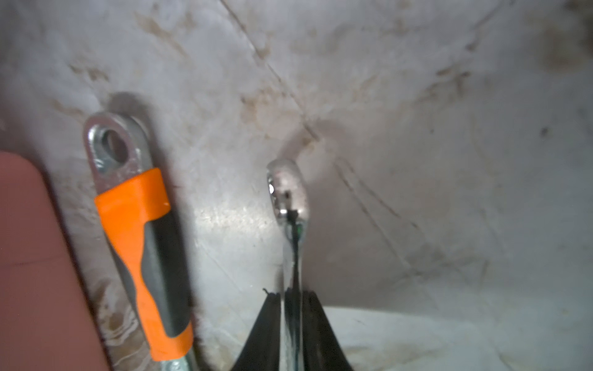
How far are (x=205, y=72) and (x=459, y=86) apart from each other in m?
0.079

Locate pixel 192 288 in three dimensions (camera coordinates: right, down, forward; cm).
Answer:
(-5.3, 5.2, 11.0)

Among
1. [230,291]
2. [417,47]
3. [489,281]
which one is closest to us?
[417,47]

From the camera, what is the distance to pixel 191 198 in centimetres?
9.0

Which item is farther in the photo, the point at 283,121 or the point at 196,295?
the point at 196,295

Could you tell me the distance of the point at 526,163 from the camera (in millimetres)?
64

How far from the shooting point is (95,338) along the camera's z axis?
0.133 meters

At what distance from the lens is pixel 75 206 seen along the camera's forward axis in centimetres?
10.3

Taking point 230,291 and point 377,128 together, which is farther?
point 230,291

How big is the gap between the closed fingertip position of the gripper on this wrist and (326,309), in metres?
0.017

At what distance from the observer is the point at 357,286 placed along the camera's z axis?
0.091 meters

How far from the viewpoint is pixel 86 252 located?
0.114m

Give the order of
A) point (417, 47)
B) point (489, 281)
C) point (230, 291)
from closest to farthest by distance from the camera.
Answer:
1. point (417, 47)
2. point (489, 281)
3. point (230, 291)

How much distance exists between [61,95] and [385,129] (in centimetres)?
12.5

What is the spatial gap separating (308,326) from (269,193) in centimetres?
4.6

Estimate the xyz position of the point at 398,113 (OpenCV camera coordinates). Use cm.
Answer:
(3.3, -2.1, 6.5)

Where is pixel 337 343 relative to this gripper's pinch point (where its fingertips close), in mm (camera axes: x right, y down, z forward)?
(14, -4, -30)

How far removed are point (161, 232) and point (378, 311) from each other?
0.328 ft

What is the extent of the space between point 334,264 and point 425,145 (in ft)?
0.180

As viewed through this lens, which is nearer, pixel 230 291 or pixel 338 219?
pixel 338 219

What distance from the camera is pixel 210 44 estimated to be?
6.7 cm

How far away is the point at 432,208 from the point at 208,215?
3.50 inches

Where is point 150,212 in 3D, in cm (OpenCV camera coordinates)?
(-5.7, 1.1, 8.3)

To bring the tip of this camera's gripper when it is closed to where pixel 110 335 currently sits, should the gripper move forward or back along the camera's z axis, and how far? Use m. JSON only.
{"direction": "forward", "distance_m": 0.043}

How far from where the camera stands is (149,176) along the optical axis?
0.264 feet

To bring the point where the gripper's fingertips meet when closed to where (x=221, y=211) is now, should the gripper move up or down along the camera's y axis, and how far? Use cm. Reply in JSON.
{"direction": "up", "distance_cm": 4.0}

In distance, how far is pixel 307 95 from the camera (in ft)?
0.223
